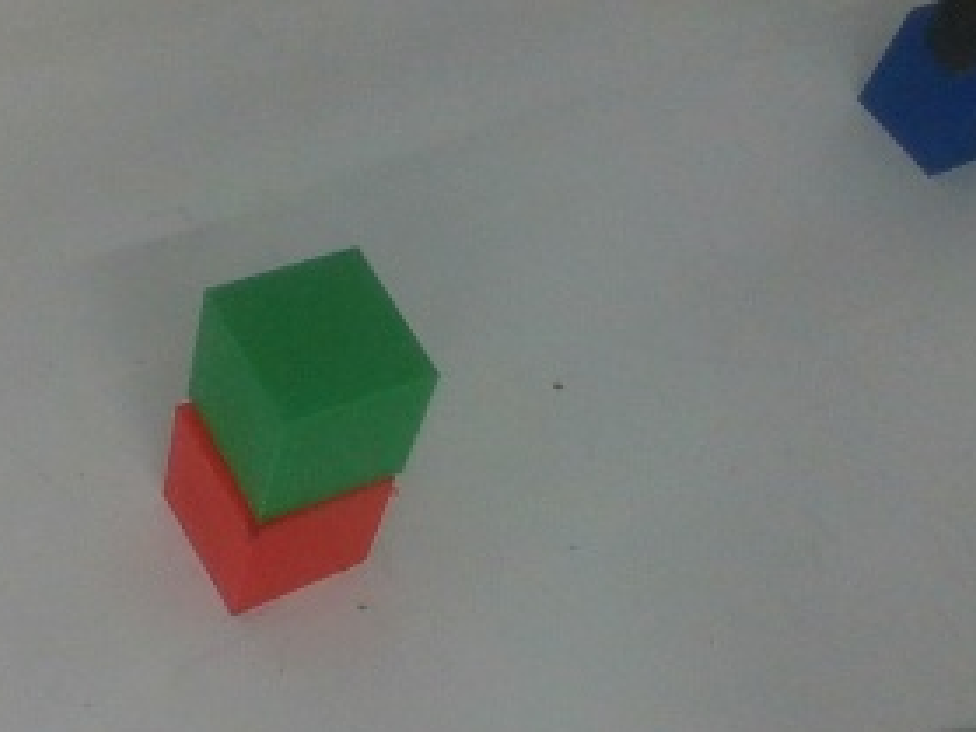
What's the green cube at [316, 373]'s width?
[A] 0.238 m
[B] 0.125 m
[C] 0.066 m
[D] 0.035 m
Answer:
[C] 0.066 m
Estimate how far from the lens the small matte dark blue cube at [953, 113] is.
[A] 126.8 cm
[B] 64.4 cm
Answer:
[B] 64.4 cm
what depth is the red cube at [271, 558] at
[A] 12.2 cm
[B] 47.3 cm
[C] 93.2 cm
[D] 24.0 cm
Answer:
[B] 47.3 cm
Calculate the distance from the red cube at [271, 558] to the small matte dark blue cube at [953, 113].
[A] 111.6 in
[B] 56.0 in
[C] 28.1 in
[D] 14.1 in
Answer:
[D] 14.1 in
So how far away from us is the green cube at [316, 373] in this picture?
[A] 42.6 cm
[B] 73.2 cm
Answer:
[A] 42.6 cm
